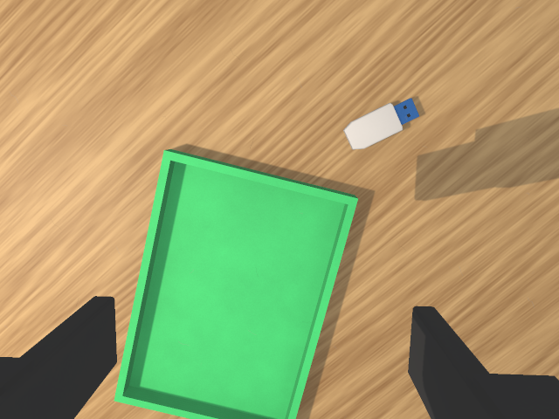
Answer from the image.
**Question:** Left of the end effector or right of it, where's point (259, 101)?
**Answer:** Left, no doubt.

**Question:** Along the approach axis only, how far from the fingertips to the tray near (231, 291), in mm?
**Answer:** About 153 mm, forward only.

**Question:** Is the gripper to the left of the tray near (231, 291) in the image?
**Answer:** no

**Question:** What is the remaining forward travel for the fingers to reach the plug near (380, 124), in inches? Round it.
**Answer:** 6 in forward.

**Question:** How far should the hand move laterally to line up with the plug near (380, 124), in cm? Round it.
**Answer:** 6 cm right or so.

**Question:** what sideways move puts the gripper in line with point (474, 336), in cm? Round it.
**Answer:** About 13 cm right.

